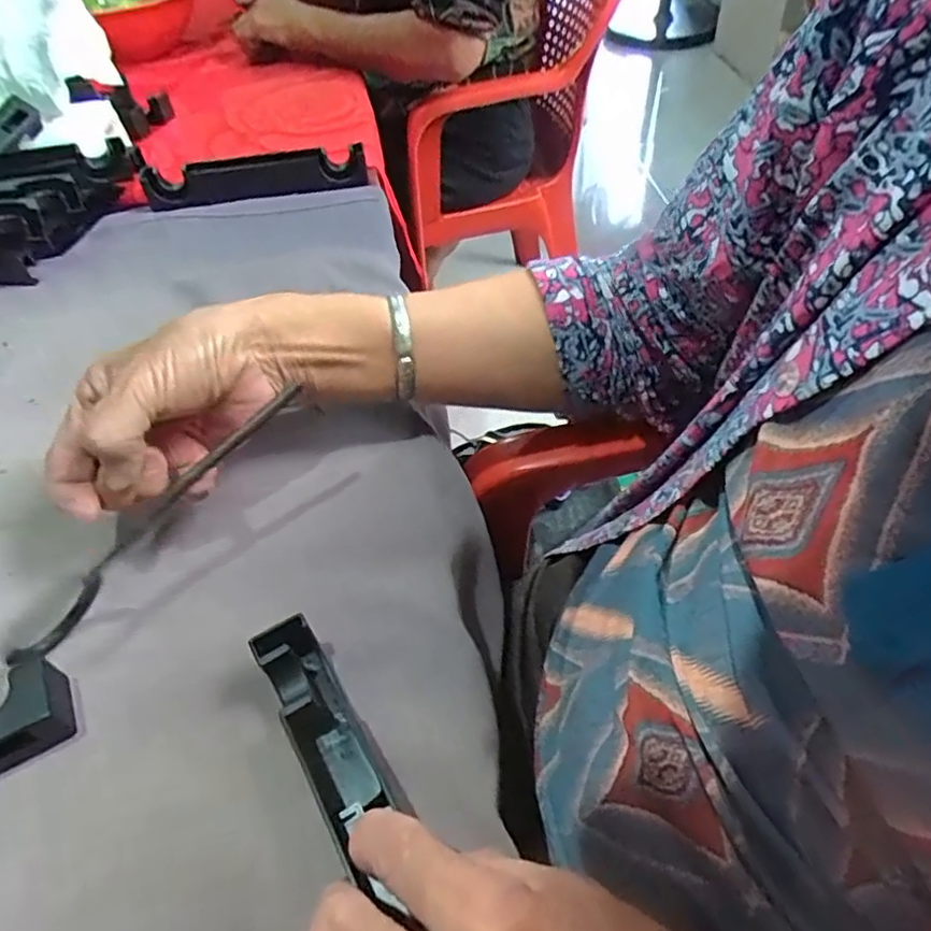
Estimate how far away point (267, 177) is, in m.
0.545
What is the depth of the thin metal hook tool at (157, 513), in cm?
29.2
